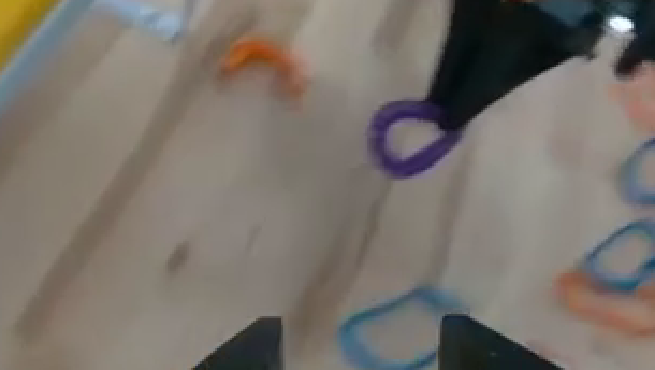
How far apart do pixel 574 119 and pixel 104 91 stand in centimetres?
31.0

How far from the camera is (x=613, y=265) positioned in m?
0.418

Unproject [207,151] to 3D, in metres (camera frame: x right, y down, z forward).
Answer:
(-0.065, -0.018, 0.375)

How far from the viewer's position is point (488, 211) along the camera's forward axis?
41.2 cm

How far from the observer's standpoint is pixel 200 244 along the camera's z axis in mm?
342

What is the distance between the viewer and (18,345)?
287mm

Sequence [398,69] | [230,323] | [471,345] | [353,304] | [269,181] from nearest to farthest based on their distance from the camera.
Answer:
[471,345], [230,323], [353,304], [269,181], [398,69]

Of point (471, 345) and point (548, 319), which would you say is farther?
point (548, 319)

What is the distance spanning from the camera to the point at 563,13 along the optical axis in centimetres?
29.8

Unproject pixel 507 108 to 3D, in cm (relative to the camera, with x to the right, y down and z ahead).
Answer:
(11.9, -5.0, 46.9)

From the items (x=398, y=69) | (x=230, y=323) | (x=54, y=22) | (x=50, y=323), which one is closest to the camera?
(x=54, y=22)

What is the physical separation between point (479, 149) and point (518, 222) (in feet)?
0.178

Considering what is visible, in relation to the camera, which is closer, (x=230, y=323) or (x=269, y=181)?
(x=230, y=323)

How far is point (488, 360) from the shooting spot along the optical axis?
0.087m

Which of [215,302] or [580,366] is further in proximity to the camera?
[580,366]

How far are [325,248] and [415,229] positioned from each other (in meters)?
0.057

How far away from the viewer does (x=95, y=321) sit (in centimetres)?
30.4

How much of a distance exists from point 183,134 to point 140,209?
0.054 m

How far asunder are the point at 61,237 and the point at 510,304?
23.5 centimetres

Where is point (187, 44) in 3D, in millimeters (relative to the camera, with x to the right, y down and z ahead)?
(-83, -83, 414)

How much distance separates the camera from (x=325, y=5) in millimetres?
471

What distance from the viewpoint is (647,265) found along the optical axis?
1.399 feet

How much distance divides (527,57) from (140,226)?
198mm
